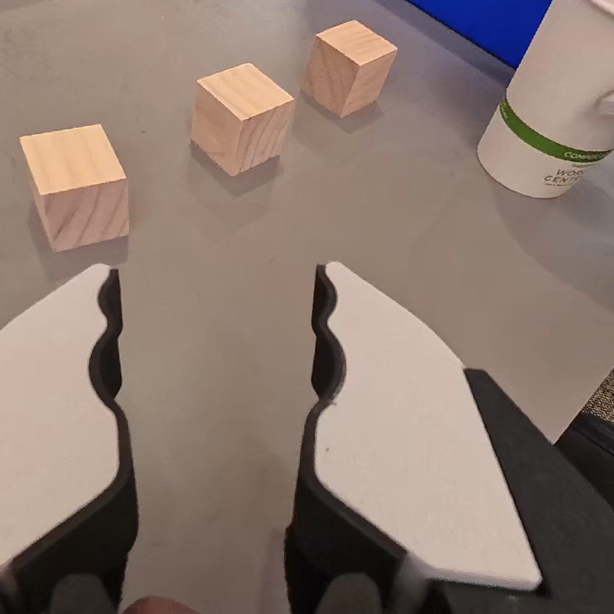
Ranking the point at [532, 534] and the point at [129, 74] by distance from the camera, which comes out farther? Use a full sentence.
Answer: Seen from the camera, of the point at [532, 534] and the point at [129, 74] the further one is the point at [129, 74].
Depth to the point at [138, 194], please. I need it in inches. Use a full sentence.
Answer: The point at [138, 194] lies at roughly 10.6 inches from the camera.
depth of the point at [249, 323]
I need it in inches. Use a full sentence.
Answer: The distance between the lens and the point at [249, 323] is 9.6 inches.
what depth is the point at [551, 81] at
I need it in inches. Use a full sentence.
Answer: The camera is separated from the point at [551, 81] by 11.8 inches.
Can you measure the point at [575, 53] to the point at [129, 74] (inches)? Use a full sentence.
Answer: The estimated distance from the point at [129, 74] to the point at [575, 53] is 9.9 inches.
